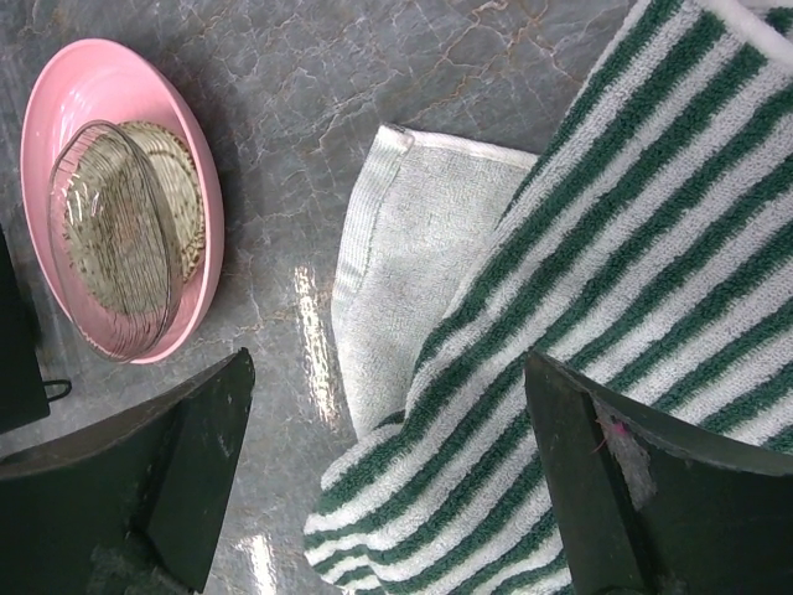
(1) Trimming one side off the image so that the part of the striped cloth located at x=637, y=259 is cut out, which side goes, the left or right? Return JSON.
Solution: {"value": "right"}
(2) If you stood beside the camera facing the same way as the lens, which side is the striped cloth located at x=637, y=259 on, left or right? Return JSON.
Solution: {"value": "right"}
